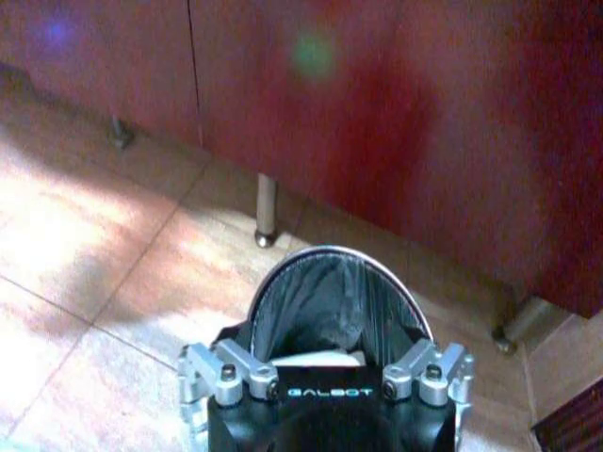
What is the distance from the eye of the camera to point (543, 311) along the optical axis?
679 millimetres

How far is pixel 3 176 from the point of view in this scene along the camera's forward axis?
0.872 metres

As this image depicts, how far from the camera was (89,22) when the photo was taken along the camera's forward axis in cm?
60.7

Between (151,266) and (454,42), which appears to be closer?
(454,42)

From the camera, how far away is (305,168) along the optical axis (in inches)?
24.16

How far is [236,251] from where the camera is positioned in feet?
2.739

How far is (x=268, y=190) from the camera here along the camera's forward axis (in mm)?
775

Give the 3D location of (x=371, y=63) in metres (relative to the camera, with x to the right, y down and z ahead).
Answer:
(0.103, -0.198, 0.476)

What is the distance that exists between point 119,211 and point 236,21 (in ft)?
1.883

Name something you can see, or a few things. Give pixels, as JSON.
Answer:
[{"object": "lined bin", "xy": [329, 282]}]

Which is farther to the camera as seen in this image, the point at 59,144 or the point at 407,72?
the point at 59,144

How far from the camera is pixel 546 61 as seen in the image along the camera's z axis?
0.403 meters

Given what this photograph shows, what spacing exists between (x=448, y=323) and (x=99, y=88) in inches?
37.21

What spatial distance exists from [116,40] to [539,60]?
725 millimetres

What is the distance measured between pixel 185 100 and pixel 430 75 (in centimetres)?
46.3

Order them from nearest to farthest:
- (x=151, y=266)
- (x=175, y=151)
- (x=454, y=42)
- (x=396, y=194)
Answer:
(x=454, y=42) → (x=396, y=194) → (x=151, y=266) → (x=175, y=151)

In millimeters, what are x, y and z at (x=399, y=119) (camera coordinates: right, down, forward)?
(156, -142, 505)

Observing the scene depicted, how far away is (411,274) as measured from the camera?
2.871ft
